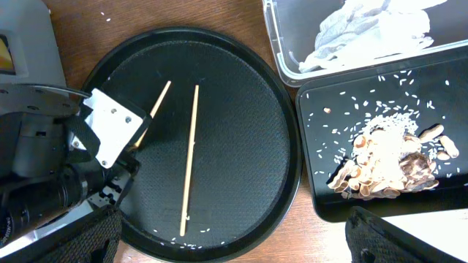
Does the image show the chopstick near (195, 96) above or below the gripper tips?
Above.

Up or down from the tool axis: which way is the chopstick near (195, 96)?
Down.

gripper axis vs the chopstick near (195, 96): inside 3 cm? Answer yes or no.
No.

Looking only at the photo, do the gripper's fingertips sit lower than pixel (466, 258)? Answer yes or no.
No.

